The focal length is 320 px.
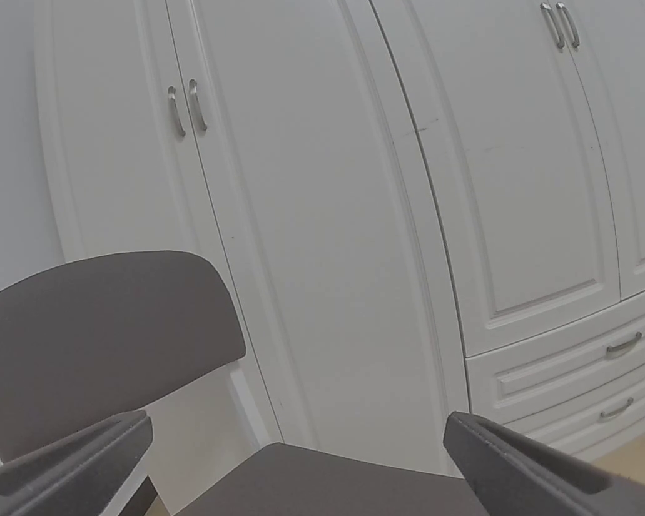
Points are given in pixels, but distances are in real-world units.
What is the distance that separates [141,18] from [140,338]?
671 mm

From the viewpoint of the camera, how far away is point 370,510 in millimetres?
316

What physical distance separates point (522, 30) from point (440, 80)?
9.21 inches

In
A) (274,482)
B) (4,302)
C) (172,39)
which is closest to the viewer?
(4,302)

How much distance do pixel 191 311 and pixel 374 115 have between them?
453 mm

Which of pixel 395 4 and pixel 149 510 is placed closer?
pixel 395 4

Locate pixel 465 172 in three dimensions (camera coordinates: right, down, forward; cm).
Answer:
(26.3, -15.5, 56.0)

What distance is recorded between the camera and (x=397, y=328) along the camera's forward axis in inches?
23.58

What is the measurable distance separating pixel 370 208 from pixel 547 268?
0.38m

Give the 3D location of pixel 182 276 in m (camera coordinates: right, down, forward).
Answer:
(-0.207, 0.028, 0.455)

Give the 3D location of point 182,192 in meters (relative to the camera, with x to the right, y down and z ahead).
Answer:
(-0.267, -0.128, 0.583)

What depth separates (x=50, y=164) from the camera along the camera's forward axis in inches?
23.22

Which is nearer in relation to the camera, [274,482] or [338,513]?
[338,513]

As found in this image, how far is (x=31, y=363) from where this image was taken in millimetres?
264

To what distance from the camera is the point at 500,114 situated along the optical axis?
544 mm

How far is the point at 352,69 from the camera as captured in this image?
545 mm

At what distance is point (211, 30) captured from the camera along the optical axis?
0.54 meters

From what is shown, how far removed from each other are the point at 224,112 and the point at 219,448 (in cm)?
71.4

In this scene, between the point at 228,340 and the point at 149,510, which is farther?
the point at 149,510

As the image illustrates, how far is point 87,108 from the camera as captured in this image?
1.871ft

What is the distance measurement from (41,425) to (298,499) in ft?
1.05

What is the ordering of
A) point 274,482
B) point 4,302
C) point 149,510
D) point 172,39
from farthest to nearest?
point 149,510 → point 172,39 → point 274,482 → point 4,302

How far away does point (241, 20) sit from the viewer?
0.54 meters
